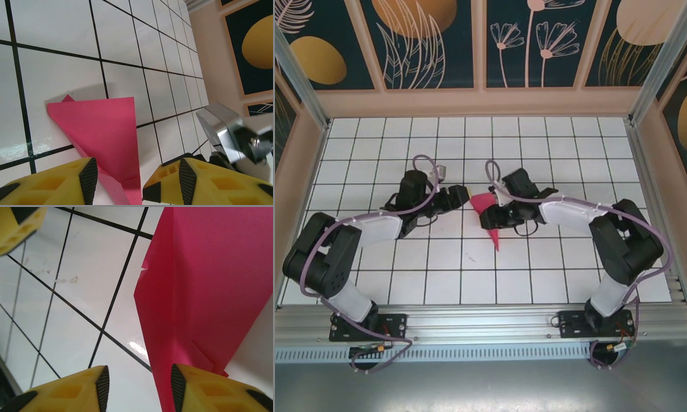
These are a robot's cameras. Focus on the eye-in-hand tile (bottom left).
1. What's the range from the camera to the plane seen at 205,292?
Maybe 11.5 centimetres.
2. What's the range from the camera to the point at 120,375?
Maybe 16.6 centimetres.
3. What's the range from the camera to the point at 96,253?
Maybe 17.5 centimetres.
4. What's the range from the camera to the point at 234,331?
Maybe 10.6 centimetres.
5. What's the range from the camera to the point at 232,324?
Maybe 10.6 centimetres.
